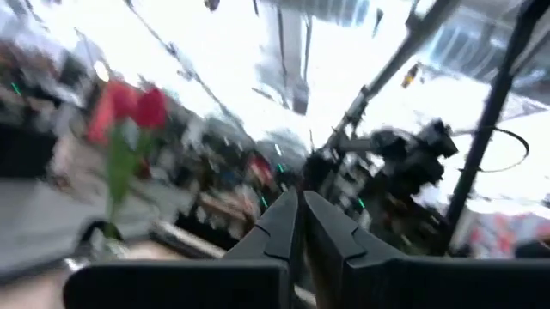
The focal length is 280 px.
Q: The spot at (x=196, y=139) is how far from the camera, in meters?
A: It's 4.708 m away.
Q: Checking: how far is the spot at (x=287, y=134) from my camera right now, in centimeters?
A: Roughly 450.9 cm from the viewpoint.
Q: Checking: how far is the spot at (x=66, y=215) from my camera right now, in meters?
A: The depth is 2.696 m.
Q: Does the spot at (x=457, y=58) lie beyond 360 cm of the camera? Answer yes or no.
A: no
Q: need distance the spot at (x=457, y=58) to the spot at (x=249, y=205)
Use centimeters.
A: 213.8 cm
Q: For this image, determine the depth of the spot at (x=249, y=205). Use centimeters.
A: About 222.0 cm from the camera.
